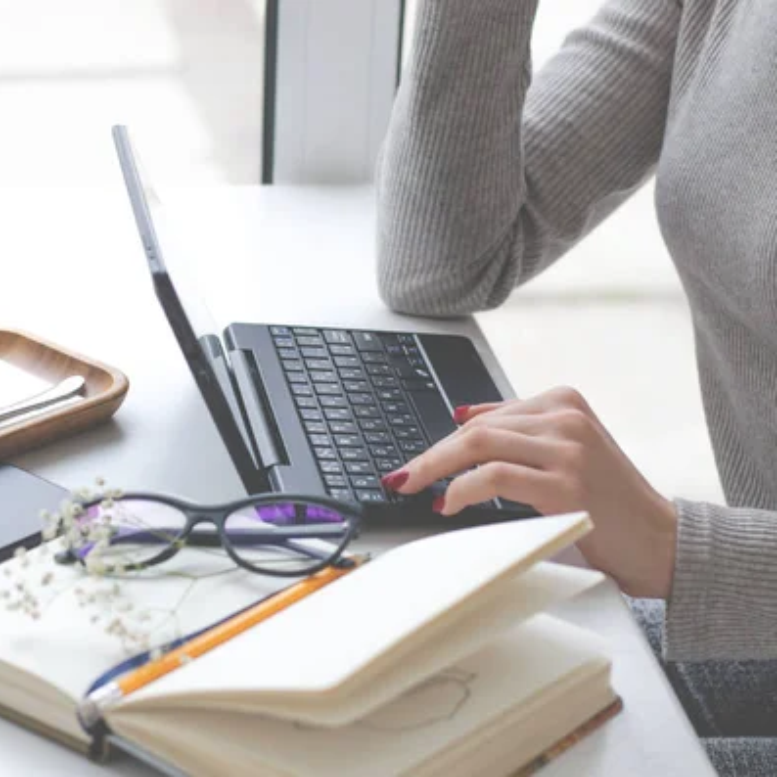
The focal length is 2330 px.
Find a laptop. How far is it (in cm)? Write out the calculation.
Pixel: (319, 392)
Endpoints: (116, 149), (523, 517)
Size in the image = √((523 - 116)² + (517 - 149)²) = 549 px
Actual size ≈ 29.1 cm
Depth = focal length · actual size / size in the image = 2330 · 29.1 / 549 = 123.5 cm
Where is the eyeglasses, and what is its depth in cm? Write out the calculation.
Pixel: (216, 525)
Endpoints: (79, 533), (353, 533)
Size in the image = 353 - 79 = 274 px
Actual size ≈ 12.5 cm
Depth = focal length · actual size / size in the image = 2330 · 12.5 / 274 = 106.3 cm
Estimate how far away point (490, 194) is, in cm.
145.2
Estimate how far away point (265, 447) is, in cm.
118.8
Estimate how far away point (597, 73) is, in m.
1.504
